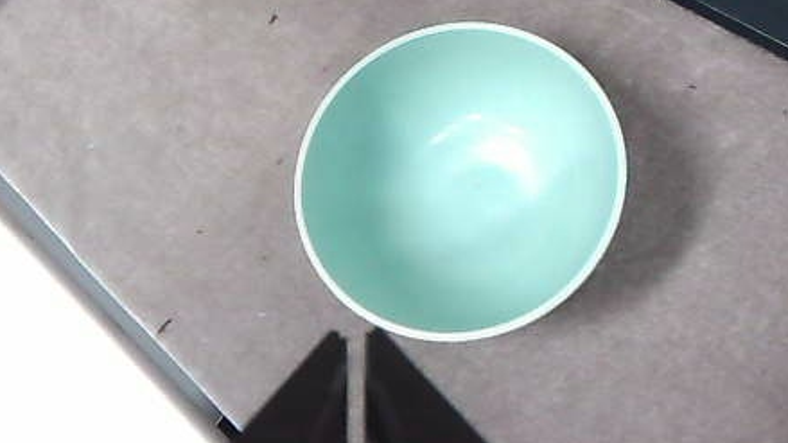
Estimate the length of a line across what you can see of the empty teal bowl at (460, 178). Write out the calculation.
Physical size ≈ 11.7 cm
Edge pixels: (295, 182), (625, 182)
Size in the image = 625 - 295 = 330 px
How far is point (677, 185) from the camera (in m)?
0.32
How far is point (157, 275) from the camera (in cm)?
37.9
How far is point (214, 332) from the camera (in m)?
0.36
